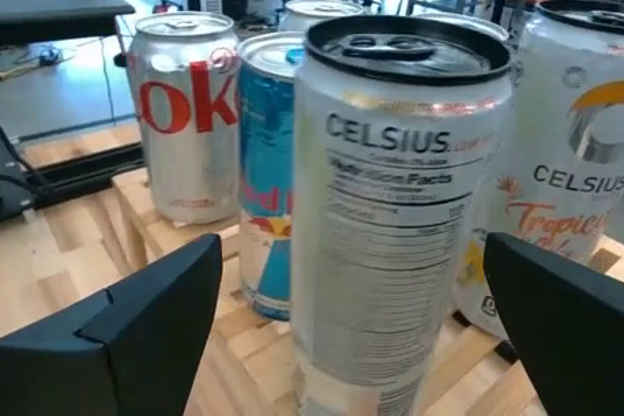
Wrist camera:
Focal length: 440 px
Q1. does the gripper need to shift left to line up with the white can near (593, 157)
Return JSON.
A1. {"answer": false}

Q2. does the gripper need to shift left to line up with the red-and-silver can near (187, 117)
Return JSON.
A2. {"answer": true}

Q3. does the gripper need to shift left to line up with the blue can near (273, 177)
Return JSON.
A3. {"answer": true}

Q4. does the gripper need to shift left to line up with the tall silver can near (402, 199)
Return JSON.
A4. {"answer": false}

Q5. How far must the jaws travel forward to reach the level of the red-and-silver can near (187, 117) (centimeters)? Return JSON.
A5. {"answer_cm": 14.5}

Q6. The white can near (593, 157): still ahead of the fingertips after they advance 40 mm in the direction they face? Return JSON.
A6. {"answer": true}

